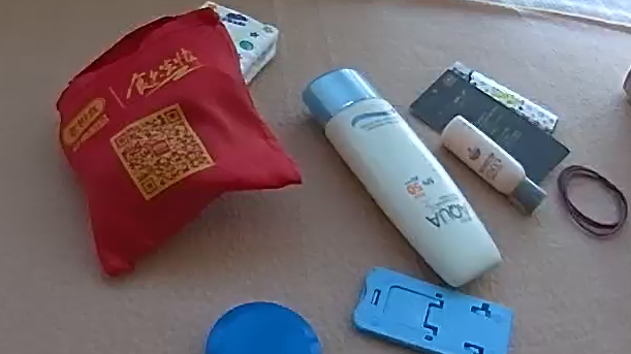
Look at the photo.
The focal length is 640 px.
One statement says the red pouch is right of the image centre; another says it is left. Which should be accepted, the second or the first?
the second

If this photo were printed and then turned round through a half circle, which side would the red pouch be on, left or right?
right

